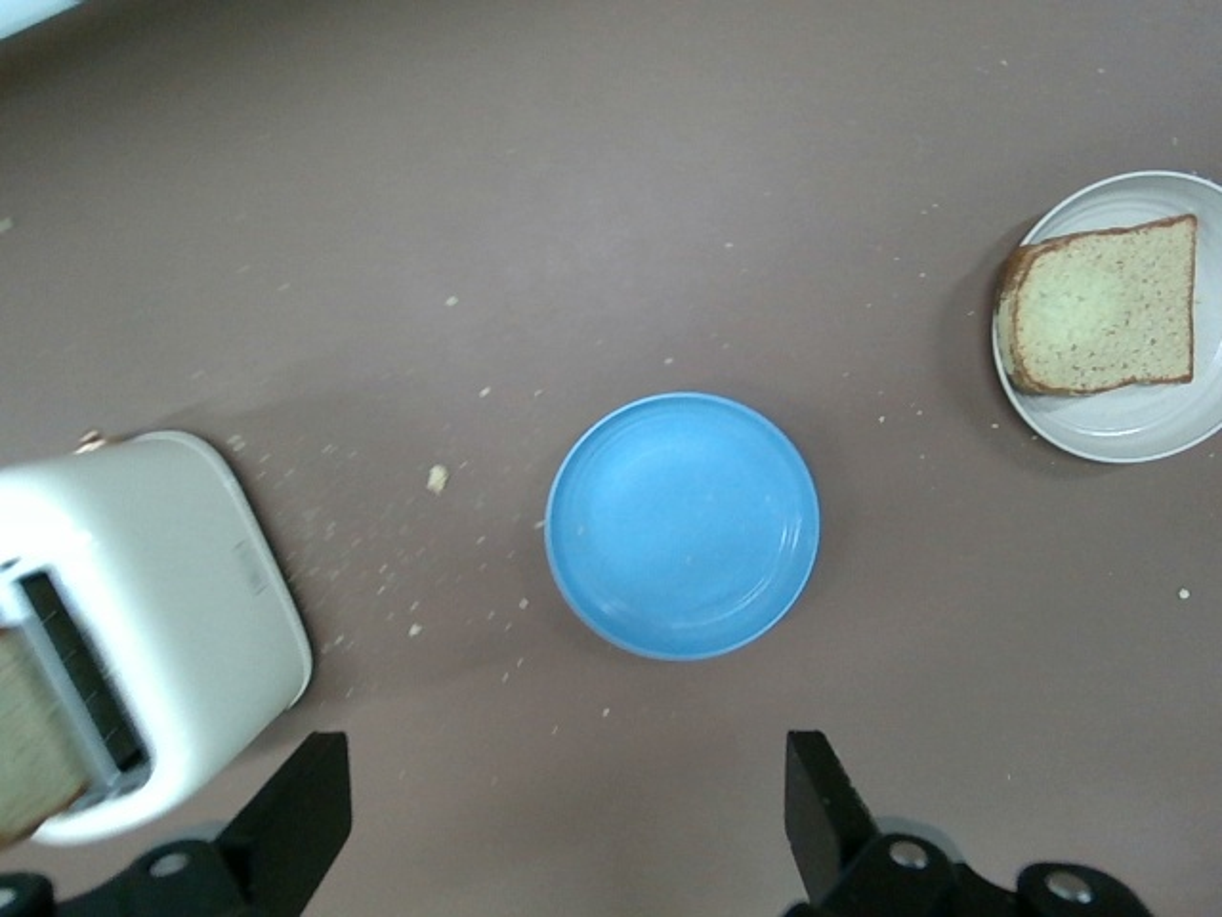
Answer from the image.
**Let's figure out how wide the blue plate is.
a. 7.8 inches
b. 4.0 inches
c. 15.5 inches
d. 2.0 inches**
a.

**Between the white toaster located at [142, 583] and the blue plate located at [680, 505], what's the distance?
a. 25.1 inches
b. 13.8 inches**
b.

